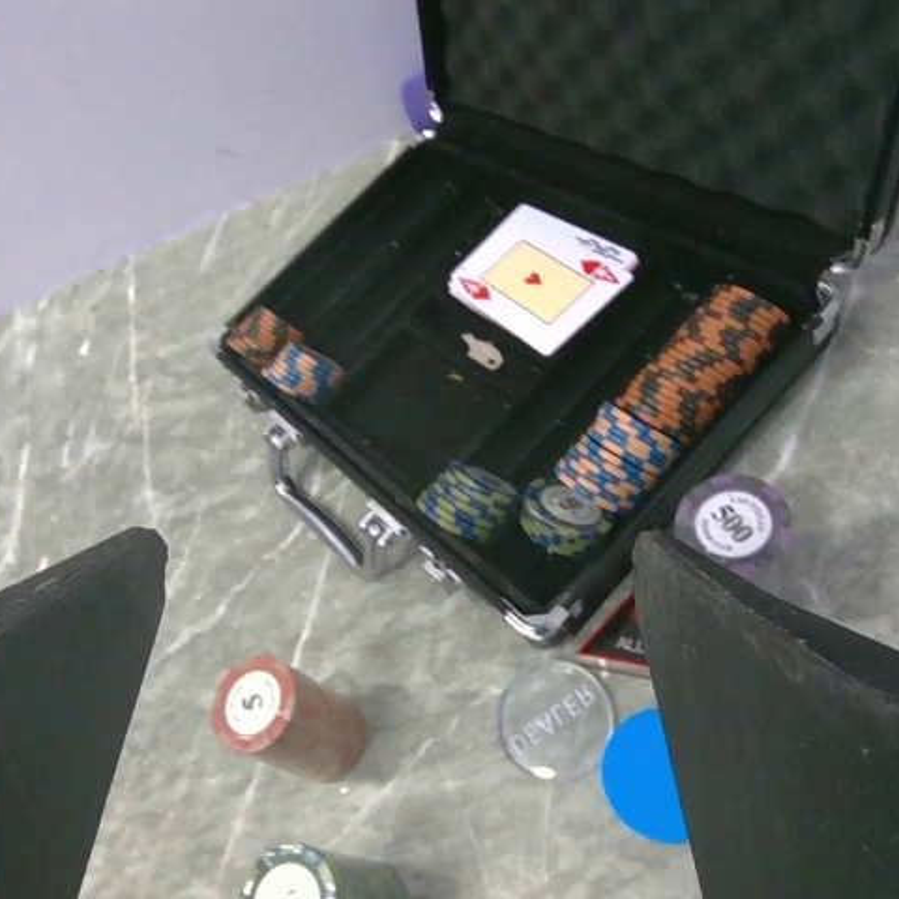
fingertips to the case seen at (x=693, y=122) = 33cm
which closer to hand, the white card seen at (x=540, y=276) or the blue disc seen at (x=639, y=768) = The blue disc
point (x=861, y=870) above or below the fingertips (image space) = Below
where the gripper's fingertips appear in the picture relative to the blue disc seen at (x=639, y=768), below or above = Above
